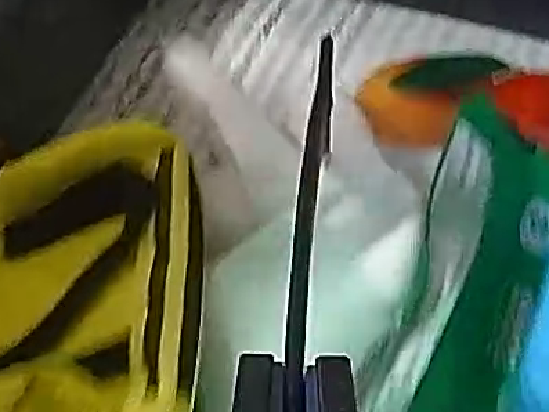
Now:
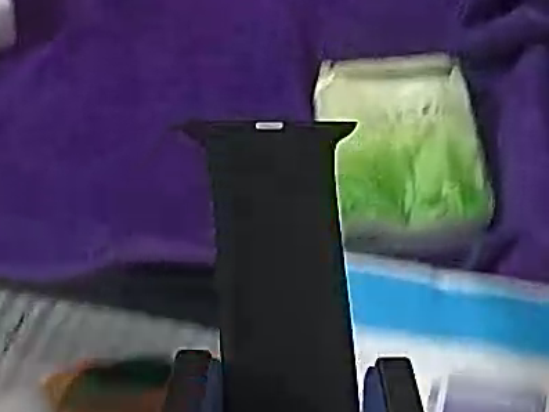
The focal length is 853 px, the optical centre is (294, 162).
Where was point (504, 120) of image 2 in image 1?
out of view
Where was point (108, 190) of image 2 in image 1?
out of view
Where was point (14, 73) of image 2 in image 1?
out of view
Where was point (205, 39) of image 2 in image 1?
out of view
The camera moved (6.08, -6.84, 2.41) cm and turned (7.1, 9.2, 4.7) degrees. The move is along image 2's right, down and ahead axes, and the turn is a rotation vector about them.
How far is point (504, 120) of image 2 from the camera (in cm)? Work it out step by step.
Same point in image 1: out of view, so can't triangulate
Estimated depth ≈ 29.8 cm
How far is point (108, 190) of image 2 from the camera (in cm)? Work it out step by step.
Same point in image 1: out of view, so can't triangulate
Estimated depth ≈ 31.8 cm
